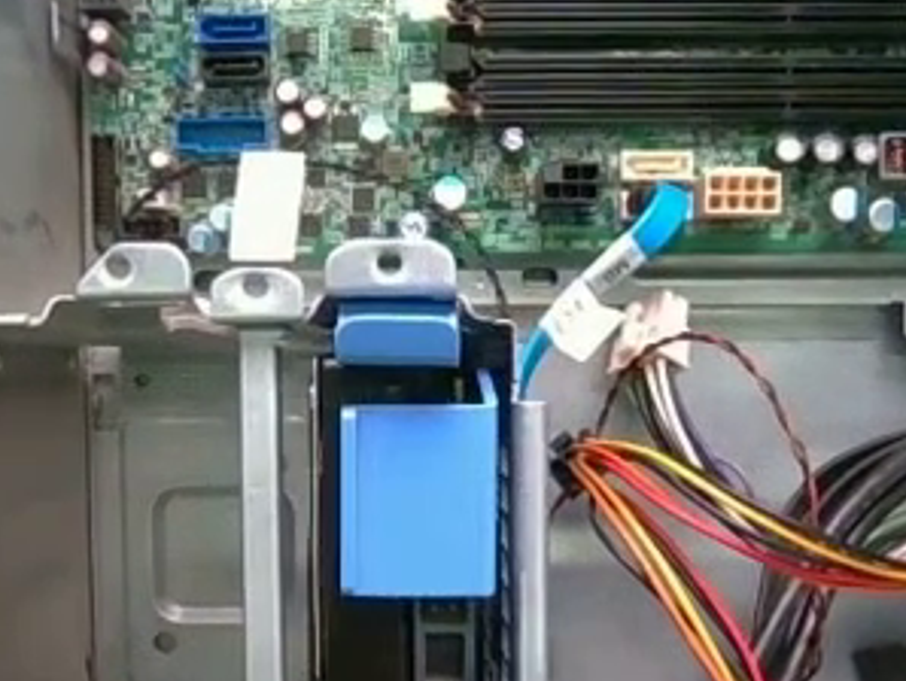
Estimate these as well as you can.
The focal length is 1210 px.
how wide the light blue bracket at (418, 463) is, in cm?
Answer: approximately 2.1 centimeters
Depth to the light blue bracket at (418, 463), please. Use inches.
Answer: approximately 6.4 inches
